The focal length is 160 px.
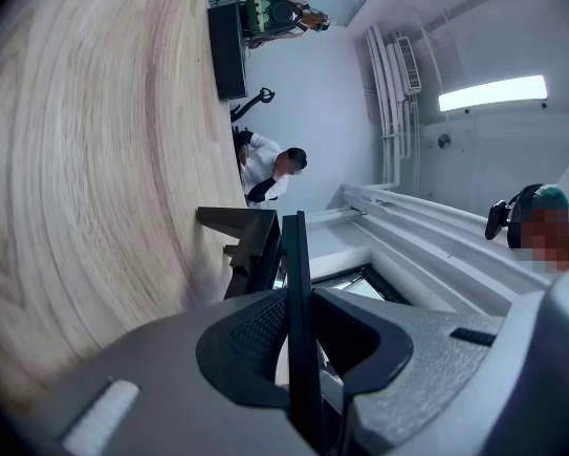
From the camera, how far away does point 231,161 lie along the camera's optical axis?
1.271 ft

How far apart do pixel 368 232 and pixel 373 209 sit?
32.3cm

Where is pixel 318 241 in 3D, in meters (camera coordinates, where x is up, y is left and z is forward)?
(-0.169, -0.405, 1.896)

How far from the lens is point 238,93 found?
305 millimetres

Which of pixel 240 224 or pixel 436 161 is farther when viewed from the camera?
pixel 436 161

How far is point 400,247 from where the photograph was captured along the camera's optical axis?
136.9 centimetres

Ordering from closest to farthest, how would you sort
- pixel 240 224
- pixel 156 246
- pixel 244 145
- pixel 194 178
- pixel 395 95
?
pixel 156 246 → pixel 240 224 → pixel 194 178 → pixel 244 145 → pixel 395 95

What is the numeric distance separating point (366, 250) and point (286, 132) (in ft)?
6.37

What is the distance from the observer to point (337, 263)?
160.3 cm

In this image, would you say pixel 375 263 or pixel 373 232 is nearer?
pixel 375 263

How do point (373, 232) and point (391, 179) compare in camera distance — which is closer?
point (373, 232)

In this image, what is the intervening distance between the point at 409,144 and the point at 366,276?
2072 millimetres

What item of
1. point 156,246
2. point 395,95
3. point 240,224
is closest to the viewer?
point 156,246

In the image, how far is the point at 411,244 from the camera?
4.046 ft

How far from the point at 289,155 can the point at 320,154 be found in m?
1.43

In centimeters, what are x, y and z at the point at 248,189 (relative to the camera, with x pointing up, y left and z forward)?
(32.3, 30.4, 130.4)

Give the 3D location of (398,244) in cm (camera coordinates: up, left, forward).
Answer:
(-19.8, -118.4, 141.2)

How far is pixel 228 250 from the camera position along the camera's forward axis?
245 millimetres

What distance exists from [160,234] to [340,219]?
2.29 metres

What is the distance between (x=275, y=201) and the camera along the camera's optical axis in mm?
2440

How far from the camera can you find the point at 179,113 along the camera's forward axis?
14.5 cm

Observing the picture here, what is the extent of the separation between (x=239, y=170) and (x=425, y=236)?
1641 mm

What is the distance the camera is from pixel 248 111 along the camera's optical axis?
1.93 metres
